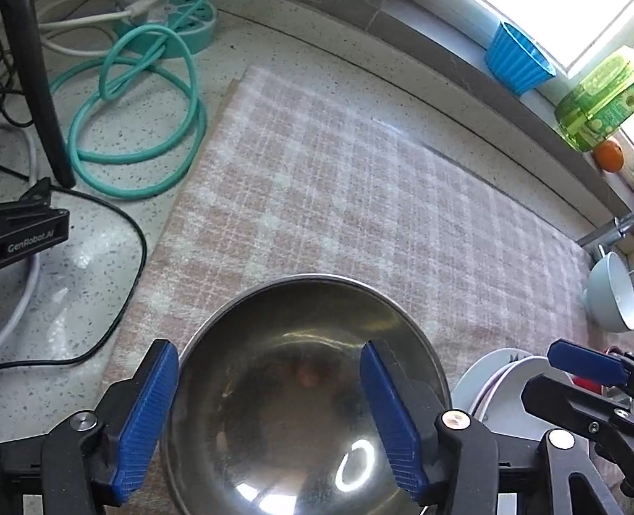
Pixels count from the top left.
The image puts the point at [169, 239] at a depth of 220 millimetres.
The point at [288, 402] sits 179 millimetres from the camera.
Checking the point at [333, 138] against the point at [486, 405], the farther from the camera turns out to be the point at [333, 138].
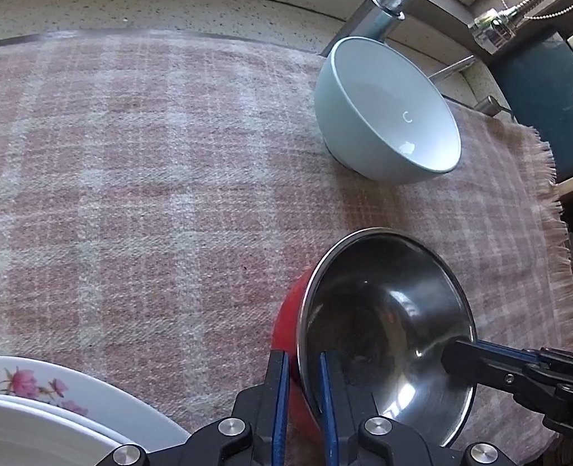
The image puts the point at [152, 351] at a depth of 141 millimetres.
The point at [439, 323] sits 168 millimetres from the camera.
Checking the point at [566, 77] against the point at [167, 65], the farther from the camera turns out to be the point at [566, 77].
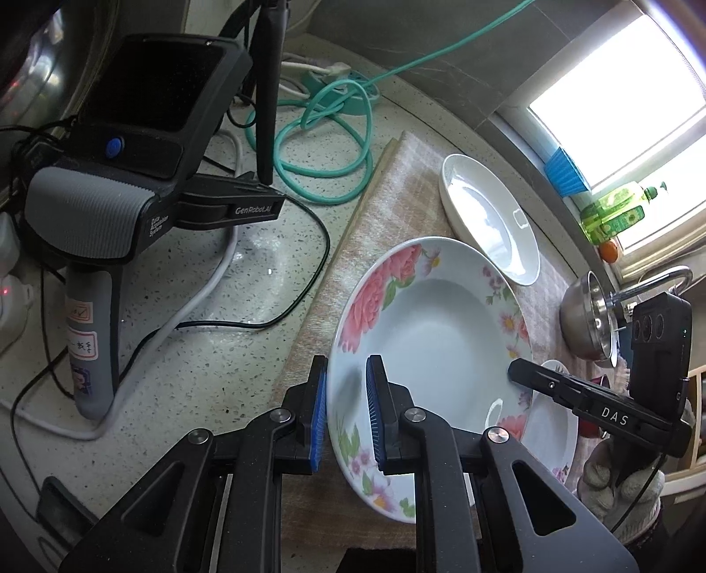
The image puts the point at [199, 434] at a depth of 66 millimetres.
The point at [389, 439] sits 73 millimetres from the camera.
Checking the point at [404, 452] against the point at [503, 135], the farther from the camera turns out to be the point at [503, 135].
